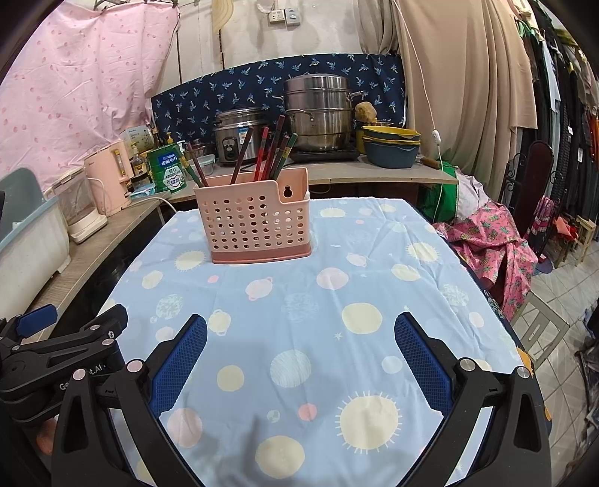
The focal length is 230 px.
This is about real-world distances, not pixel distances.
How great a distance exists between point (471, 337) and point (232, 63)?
4.971 ft

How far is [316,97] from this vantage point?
2.370 feet

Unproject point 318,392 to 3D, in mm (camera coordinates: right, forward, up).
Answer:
(18, 210, -146)

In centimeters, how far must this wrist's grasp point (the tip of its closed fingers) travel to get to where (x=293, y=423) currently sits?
14.3

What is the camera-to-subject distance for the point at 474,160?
3.188 feet

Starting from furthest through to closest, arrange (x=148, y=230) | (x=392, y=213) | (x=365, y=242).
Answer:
(x=148, y=230) > (x=392, y=213) > (x=365, y=242)

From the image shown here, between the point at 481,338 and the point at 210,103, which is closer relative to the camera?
the point at 481,338

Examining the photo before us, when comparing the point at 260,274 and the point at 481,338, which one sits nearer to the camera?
the point at 481,338

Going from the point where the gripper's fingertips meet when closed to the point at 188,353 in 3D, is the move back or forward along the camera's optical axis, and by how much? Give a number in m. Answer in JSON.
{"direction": "back", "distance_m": 0.048}

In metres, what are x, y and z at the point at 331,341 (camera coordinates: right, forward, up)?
(0.037, 0.262, -0.107)

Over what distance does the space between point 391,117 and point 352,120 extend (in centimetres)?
28.5

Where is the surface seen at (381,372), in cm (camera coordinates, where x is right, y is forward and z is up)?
(8.8, 22.0, -13.2)

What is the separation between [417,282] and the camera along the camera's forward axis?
326 mm

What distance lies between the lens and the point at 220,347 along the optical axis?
26.1 cm

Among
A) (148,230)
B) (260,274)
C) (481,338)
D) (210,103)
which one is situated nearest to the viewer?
(481,338)

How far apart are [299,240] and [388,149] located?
567 millimetres

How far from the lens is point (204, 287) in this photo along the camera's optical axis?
350 millimetres

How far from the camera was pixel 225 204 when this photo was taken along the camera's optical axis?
1.122 ft

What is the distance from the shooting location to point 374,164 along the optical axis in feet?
2.746

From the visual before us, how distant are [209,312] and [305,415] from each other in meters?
0.196

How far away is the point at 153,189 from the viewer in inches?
28.92

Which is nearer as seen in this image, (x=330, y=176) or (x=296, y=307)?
(x=296, y=307)

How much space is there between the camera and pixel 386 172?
73.8 centimetres

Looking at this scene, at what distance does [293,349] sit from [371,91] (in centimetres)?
122.6

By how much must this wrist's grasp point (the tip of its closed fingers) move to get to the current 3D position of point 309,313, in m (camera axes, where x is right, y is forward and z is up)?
(0.010, 0.169, -0.045)

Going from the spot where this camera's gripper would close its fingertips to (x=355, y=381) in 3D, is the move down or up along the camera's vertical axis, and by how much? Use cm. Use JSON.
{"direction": "down", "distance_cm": 10.2}

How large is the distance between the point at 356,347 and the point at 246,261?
0.239 meters
